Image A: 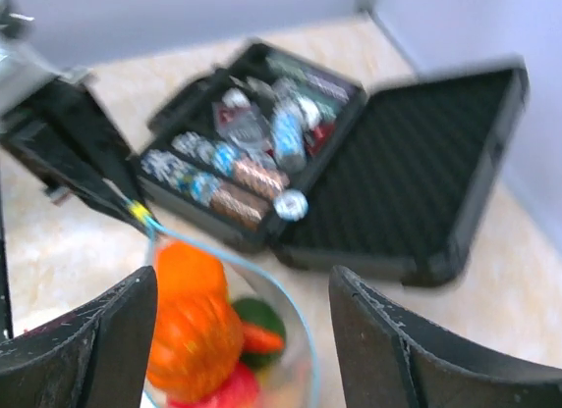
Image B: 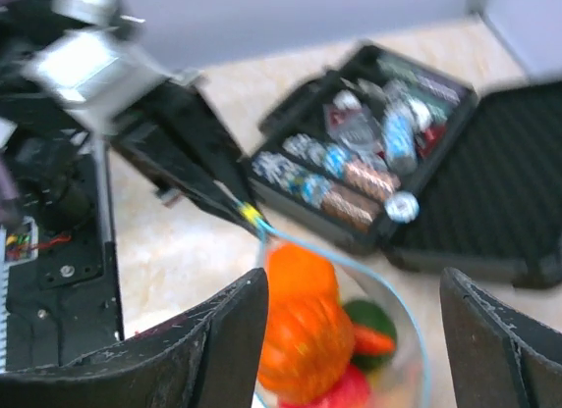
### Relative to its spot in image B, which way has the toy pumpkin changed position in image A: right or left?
left

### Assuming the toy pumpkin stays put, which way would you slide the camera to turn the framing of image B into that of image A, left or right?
right

